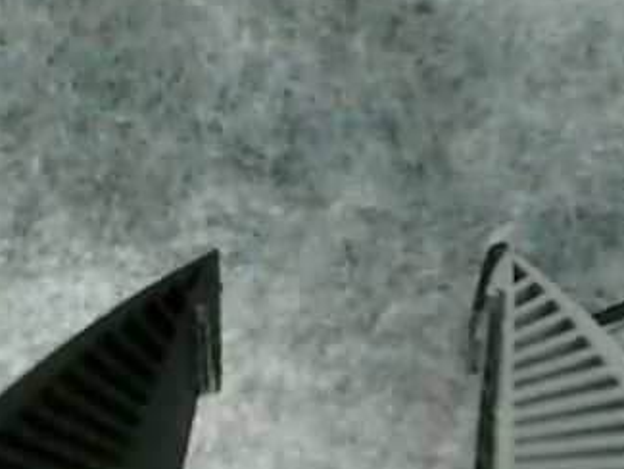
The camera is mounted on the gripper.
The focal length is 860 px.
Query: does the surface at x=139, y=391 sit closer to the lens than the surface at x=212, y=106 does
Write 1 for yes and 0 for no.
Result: 1
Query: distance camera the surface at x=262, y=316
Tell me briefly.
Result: Estimated at 136 millimetres.
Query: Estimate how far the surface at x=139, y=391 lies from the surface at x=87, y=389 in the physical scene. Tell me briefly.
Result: approx 6 millimetres
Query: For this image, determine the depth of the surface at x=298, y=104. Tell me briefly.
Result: Looks like 126 millimetres.
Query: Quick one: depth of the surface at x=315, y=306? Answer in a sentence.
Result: Its depth is about 136 millimetres.
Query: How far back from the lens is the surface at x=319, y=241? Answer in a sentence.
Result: That's 133 millimetres.
